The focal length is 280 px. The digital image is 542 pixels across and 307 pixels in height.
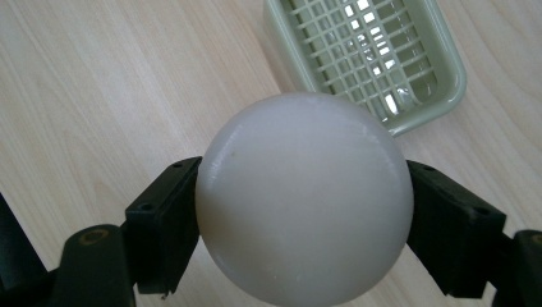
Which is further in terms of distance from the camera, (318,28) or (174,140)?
(174,140)

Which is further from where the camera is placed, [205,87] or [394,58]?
[205,87]

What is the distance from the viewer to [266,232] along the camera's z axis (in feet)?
0.255

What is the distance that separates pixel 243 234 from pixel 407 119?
0.407ft

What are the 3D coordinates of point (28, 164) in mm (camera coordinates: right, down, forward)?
(-179, 8, 204)

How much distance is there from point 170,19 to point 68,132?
0.110m

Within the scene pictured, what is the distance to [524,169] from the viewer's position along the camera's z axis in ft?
0.609

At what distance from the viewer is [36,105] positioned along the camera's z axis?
0.201 metres

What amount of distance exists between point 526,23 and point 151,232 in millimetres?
246

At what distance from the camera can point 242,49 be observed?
7.50 inches

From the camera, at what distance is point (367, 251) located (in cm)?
7.7

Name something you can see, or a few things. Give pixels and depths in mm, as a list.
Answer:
- white ball [303,200]: 76 mm

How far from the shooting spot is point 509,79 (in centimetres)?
18.2

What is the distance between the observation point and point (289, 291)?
0.079 m

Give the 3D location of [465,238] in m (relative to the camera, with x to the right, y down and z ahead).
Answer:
(0.046, 0.020, 0.065)

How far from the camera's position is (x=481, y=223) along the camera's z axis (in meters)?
0.063

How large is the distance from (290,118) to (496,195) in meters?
0.190

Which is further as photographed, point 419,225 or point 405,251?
point 405,251
